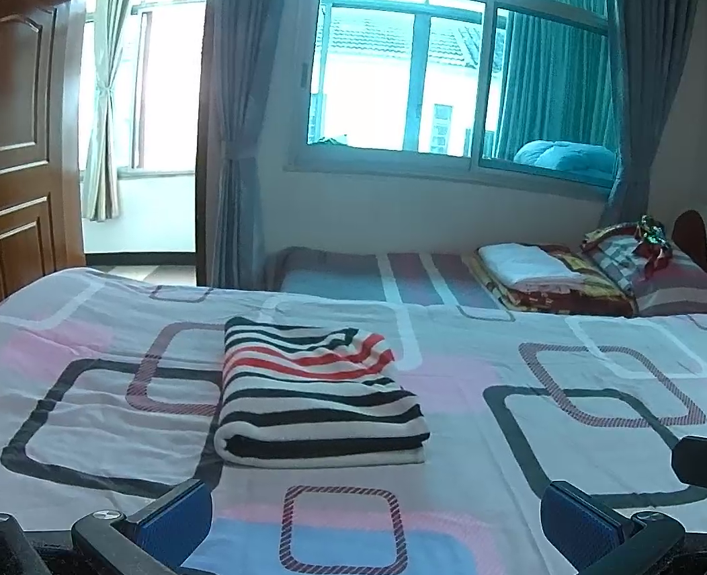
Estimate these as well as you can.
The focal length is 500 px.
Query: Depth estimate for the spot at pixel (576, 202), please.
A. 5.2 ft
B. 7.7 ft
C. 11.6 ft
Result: B. 7.7 ft
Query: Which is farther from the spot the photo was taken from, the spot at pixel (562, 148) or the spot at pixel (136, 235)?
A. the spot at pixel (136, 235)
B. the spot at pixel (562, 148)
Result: A. the spot at pixel (136, 235)
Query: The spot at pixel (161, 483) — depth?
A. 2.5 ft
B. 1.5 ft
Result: B. 1.5 ft
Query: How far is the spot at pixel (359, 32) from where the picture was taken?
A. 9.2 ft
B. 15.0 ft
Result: A. 9.2 ft
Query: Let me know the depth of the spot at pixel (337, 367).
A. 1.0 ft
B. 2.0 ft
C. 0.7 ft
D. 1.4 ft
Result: B. 2.0 ft
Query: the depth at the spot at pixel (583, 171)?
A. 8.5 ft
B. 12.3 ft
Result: A. 8.5 ft
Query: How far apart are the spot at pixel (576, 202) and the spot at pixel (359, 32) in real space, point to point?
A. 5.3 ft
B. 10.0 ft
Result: A. 5.3 ft
